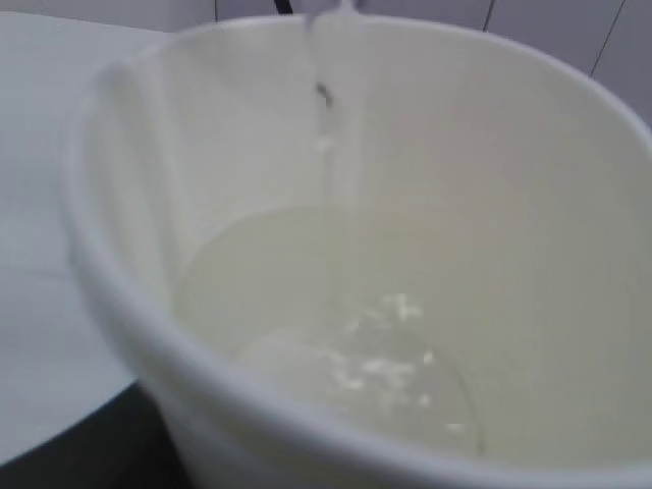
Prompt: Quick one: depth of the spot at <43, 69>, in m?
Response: 0.544 m

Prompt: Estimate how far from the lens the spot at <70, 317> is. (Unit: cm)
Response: 29.1 cm

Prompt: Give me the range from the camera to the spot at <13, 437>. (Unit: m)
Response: 0.233 m

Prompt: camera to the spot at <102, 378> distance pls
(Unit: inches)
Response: 10.3 in

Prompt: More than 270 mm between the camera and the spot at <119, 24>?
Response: yes

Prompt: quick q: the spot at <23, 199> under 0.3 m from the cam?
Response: no

